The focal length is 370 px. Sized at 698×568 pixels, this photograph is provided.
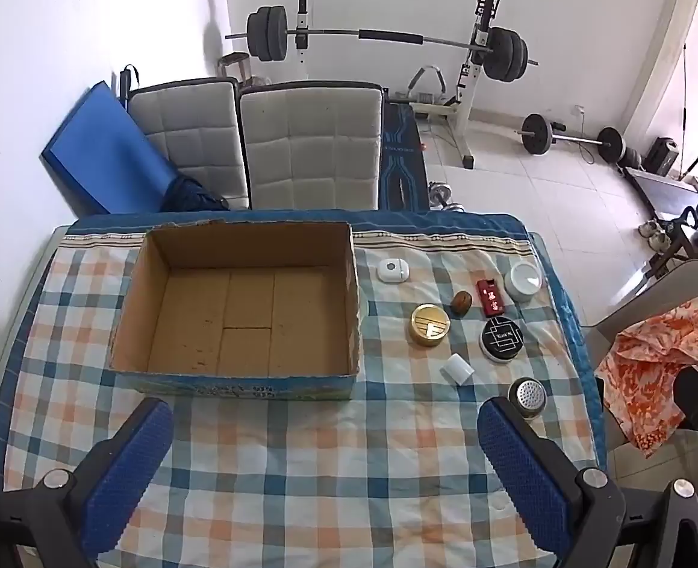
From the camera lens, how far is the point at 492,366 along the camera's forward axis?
570mm

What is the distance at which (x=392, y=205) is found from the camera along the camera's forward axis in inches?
65.82

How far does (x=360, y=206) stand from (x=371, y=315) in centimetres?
62.1

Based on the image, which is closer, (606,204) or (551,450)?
(551,450)

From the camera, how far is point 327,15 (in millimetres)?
1807

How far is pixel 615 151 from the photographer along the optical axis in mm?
2218

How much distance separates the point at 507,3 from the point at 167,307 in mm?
2465

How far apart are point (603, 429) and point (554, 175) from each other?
210.2 centimetres

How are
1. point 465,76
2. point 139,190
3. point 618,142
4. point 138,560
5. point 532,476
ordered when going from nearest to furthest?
point 532,476 < point 138,560 < point 139,190 < point 465,76 < point 618,142

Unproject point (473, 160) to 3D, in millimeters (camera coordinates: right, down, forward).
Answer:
(752, -737, 2046)

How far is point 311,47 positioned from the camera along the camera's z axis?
6.332 feet

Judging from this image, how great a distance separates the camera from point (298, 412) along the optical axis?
0.512m

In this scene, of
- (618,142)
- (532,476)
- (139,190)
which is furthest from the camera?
(618,142)

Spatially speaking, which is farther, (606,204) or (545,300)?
(606,204)

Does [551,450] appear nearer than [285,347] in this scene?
Yes

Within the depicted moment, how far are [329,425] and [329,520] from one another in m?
0.139

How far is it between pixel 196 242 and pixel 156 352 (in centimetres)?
19.7

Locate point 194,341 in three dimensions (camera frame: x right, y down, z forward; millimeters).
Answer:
(-250, 93, 559)

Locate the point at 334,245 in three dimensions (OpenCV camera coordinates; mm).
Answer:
(-24, -64, 619)

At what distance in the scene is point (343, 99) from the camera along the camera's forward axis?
900 mm

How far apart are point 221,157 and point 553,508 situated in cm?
119.6

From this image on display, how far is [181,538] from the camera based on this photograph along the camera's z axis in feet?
1.254

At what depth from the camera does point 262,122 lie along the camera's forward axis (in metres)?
0.914
